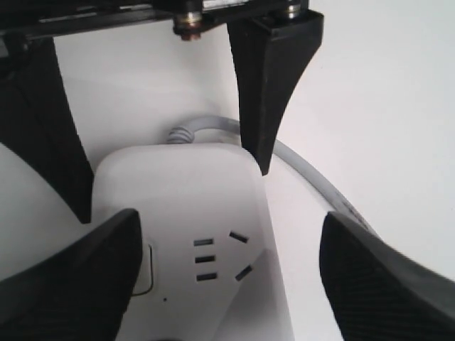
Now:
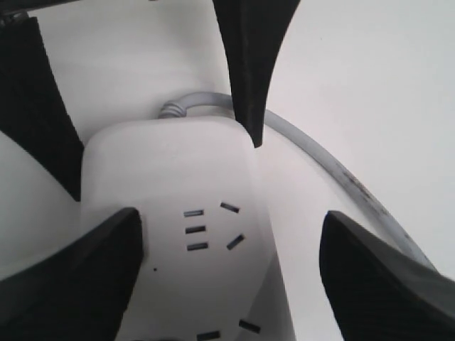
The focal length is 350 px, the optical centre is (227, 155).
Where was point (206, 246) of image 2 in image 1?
[215, 276]
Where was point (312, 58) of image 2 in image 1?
[315, 88]
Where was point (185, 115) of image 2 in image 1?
[193, 140]
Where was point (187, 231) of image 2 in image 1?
[196, 261]
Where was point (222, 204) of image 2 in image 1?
[231, 234]
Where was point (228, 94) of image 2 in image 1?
[235, 119]
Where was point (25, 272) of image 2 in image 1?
on the gripper
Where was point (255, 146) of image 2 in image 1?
[263, 174]
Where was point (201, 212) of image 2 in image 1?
[211, 241]
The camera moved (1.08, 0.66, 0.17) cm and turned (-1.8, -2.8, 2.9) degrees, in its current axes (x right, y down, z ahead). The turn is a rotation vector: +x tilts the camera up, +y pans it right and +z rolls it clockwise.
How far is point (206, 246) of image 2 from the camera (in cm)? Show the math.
In image 1: (215, 276)
Lens distortion: small
Without the rotation = (215, 276) rotated by (1.8, 2.8, -2.9) degrees = (238, 264)
Parallax in x = 238 - 206 = 32 px
Pixels from centre = 238 - 227 = 11 px
Depth = (focal length * move right - pixels from centre * move ahead) / parallax = (350 * 1.08 - 11 * 0.17) / 32 = (378 - 1.87) / 32 = 376.13 / 32 = 11.8 cm
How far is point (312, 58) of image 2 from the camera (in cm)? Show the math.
In image 1: (315, 88)
Lens distortion: small
Without the rotation = (315, 88) rotated by (1.8, 2.8, -2.9) degrees = (330, 71)
Parallax in x = 330 - 312 = 18 px
Pixels from centre = 330 - 227 = 103 px
Depth = (focal length * move right - pixels from centre * move ahead) / parallax = (350 * 1.08 - 103 * 0.17) / 18 = (378 - 17.51) / 18 = 360.49 / 18 = 20.0 cm
